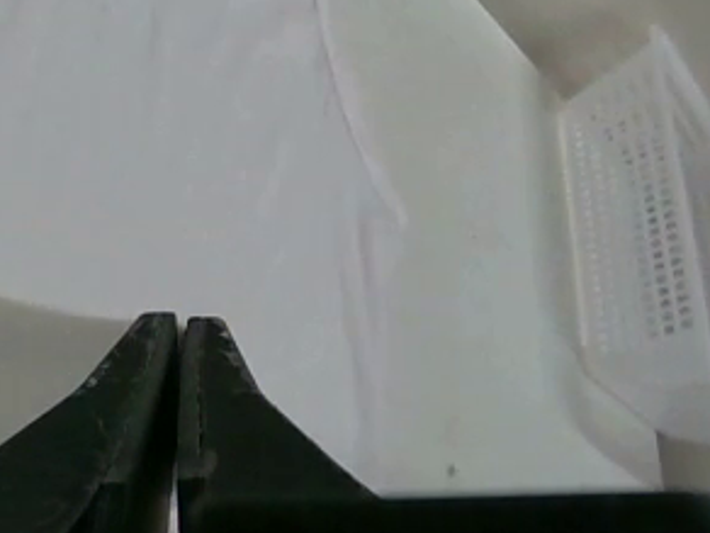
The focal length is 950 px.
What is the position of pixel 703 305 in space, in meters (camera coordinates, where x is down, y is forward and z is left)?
(0.027, 0.730, -0.248)

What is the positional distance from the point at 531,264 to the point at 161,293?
0.423 metres

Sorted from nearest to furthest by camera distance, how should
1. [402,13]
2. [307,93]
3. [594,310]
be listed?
1. [307,93]
2. [402,13]
3. [594,310]

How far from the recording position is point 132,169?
409 mm

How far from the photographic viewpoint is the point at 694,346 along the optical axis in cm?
72.5

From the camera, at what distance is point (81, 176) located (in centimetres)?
38.2

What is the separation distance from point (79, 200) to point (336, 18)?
0.280m

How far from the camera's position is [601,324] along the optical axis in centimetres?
79.6

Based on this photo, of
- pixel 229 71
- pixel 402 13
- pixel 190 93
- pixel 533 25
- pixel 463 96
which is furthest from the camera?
pixel 533 25

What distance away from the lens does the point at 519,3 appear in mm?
885

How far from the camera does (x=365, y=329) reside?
53.8 centimetres

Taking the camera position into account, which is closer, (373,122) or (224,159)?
(224,159)

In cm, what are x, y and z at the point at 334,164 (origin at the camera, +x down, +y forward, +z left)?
(-6.0, 55.4, 1.3)

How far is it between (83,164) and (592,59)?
0.651 meters

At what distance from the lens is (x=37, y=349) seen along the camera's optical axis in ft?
1.120

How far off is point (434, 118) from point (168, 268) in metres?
0.323

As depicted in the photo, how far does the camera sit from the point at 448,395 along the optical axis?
0.599 meters

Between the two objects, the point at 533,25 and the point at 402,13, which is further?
the point at 533,25

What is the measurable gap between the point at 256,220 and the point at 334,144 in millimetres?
103

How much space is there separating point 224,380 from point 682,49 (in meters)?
0.909

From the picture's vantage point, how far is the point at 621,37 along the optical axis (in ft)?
2.991

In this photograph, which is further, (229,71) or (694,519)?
(229,71)

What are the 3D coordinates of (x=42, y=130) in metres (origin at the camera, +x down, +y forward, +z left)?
(-0.055, 0.369, 0.126)
